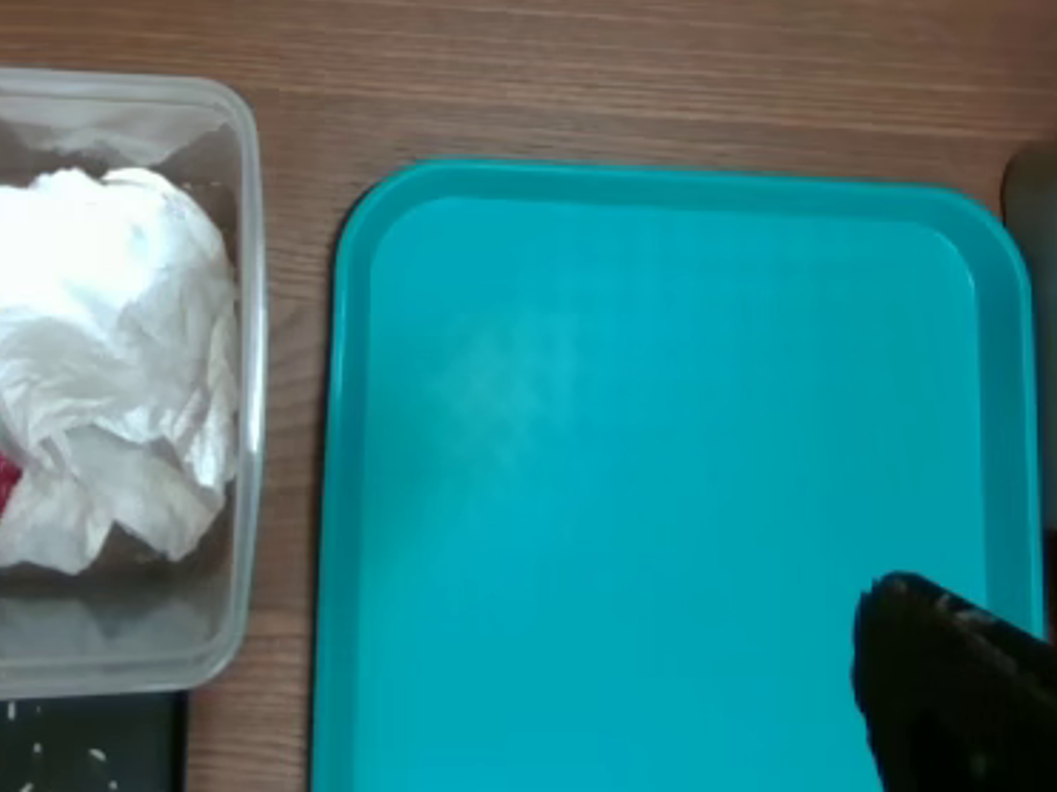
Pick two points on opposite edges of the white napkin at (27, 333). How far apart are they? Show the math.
True size ≈ 13.9 cm
Edge pixels: (27, 189), (27, 562)
Size in pixels = 562 - 189 = 373 px
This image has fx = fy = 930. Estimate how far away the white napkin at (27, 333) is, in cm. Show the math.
Depth = focal length · true size / size in pixels = 930 · 13.9 / 373 = 34.7 cm
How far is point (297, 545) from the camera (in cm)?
37.3
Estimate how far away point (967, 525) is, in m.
0.405
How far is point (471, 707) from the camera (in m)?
0.367
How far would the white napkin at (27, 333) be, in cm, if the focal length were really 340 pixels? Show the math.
Depth = focal length · true size / size in pixels = 340 · 13.9 / 373 = 12.7 cm
